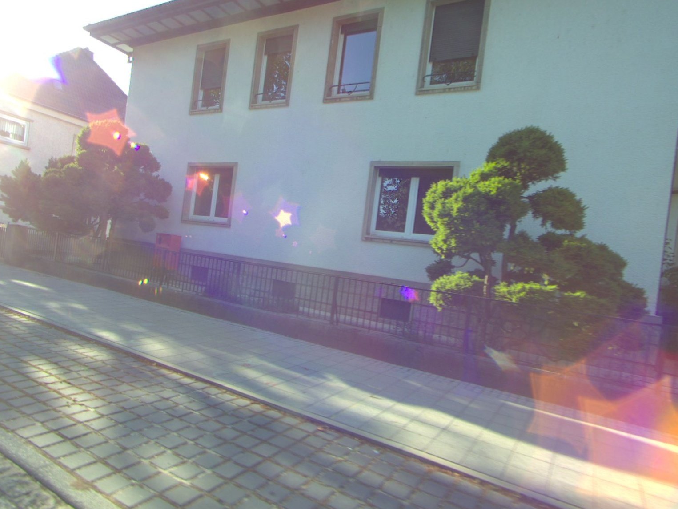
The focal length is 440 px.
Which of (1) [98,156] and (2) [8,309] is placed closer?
(2) [8,309]

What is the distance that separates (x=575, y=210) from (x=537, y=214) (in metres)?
0.72

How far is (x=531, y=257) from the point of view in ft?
18.8

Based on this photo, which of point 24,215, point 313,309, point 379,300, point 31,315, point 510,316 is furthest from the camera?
point 24,215

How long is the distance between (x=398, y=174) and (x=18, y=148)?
70.9 feet

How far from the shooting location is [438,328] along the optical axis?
8.88 m

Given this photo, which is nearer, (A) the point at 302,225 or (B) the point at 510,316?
(B) the point at 510,316

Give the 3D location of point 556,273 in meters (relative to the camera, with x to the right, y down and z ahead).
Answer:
(2.79, 0.24, 5.72)

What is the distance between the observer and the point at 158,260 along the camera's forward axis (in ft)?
41.4

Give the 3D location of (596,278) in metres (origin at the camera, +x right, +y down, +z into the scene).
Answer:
(3.47, 0.31, 6.02)

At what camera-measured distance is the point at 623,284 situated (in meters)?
6.73

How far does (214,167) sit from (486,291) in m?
8.81

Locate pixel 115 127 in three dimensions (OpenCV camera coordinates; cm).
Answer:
(-586, -322, 1142)

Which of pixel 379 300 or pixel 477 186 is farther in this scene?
pixel 379 300

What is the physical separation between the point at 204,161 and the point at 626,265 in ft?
34.7

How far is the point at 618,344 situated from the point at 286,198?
309 inches

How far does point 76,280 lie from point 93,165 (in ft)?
9.27

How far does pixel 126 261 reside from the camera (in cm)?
1409

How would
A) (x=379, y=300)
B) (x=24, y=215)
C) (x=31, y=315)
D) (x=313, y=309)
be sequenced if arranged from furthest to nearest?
1. (x=24, y=215)
2. (x=313, y=309)
3. (x=379, y=300)
4. (x=31, y=315)

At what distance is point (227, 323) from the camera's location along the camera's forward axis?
767 cm

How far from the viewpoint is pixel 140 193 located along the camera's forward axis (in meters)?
11.6

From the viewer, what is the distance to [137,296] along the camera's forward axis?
30.4ft

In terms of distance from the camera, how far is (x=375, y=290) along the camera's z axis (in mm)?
9730
